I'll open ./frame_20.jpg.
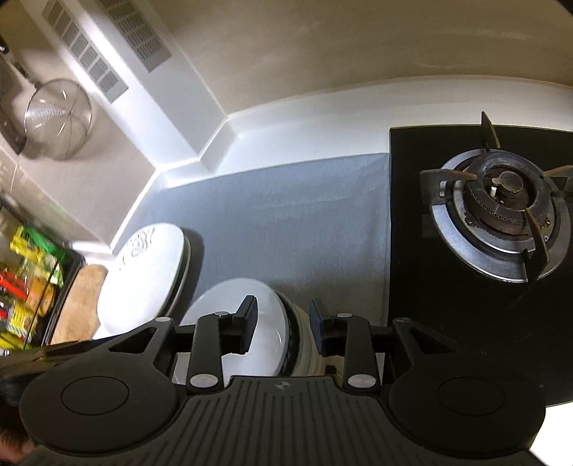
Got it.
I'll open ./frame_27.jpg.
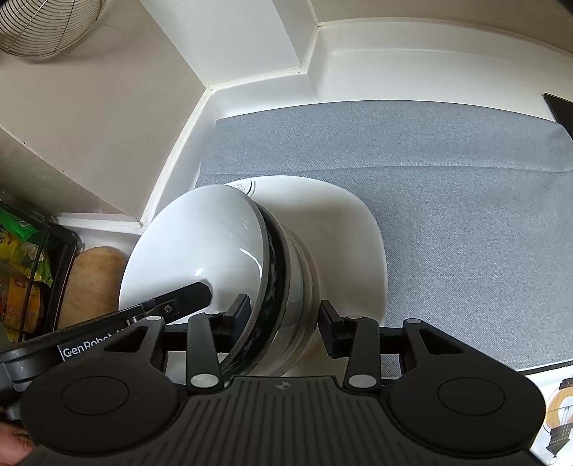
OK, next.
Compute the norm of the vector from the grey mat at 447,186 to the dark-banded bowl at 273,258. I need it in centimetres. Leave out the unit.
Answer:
20.3
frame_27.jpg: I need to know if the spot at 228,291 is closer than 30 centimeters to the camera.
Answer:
yes
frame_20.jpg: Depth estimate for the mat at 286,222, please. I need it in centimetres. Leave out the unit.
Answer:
38.0
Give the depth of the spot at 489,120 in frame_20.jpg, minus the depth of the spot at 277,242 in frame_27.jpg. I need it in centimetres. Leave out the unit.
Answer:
12.9
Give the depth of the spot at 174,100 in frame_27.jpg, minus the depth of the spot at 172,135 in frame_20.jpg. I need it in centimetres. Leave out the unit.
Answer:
-18.7
